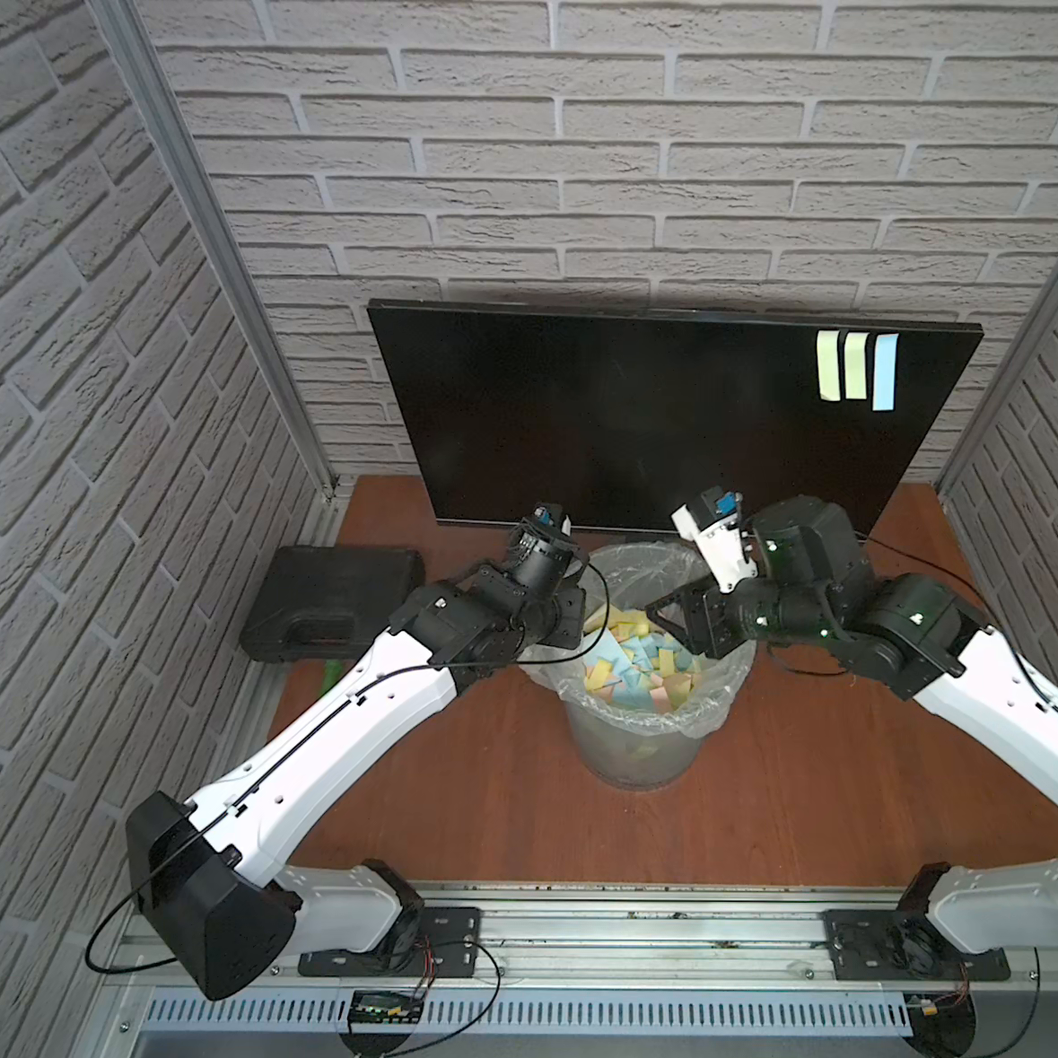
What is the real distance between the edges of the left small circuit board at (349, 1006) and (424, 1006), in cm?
9.0
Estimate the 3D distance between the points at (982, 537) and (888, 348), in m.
0.667
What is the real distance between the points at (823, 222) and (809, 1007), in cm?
97.7
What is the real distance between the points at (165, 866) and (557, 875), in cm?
51.0
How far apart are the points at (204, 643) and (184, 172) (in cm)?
60.9
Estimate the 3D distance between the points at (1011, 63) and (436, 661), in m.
0.916
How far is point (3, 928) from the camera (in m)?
0.598
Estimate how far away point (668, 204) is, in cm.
87.0
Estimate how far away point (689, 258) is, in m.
0.931
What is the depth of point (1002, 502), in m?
1.101
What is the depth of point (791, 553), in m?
0.500
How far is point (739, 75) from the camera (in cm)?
75.9
